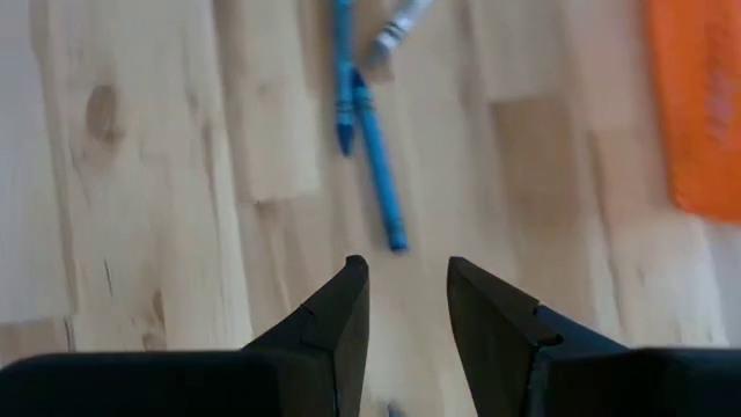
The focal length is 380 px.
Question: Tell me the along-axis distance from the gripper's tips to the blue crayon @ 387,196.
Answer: 7.7 cm from the fingertips.

